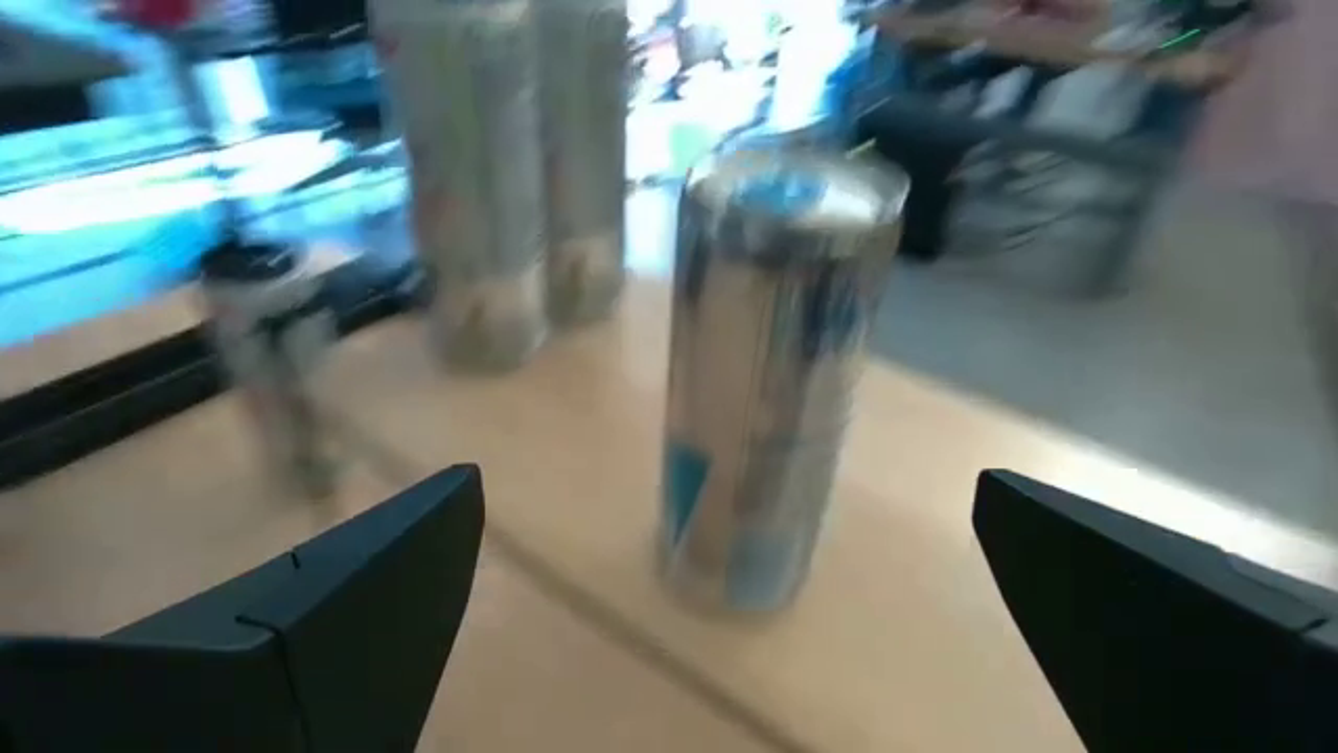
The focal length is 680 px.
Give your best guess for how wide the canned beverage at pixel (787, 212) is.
4.6 cm

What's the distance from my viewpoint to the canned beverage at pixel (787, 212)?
14.4 cm

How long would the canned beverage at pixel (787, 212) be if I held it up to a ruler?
13.3 cm

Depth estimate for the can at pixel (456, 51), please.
23.2 cm

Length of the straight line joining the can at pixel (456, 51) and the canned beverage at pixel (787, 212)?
15.4 cm

